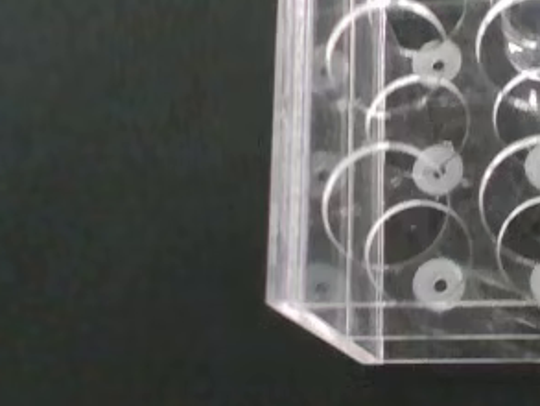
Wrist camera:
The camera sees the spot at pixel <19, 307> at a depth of 26 centimeters.
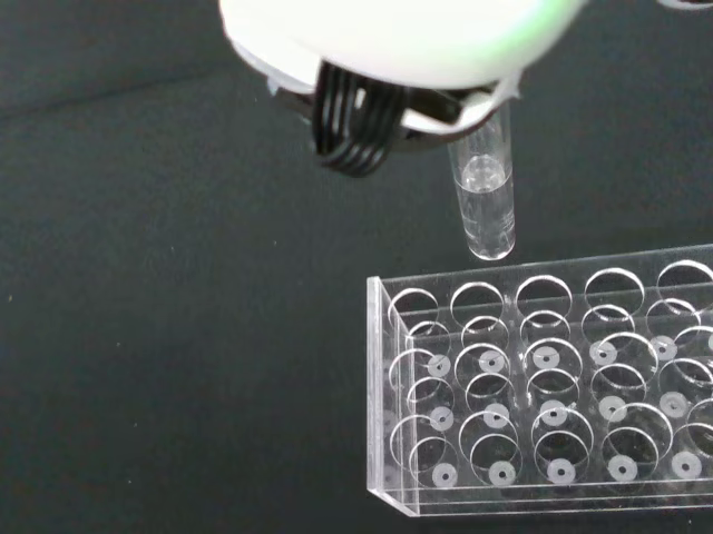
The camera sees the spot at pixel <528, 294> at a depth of 31 centimeters.
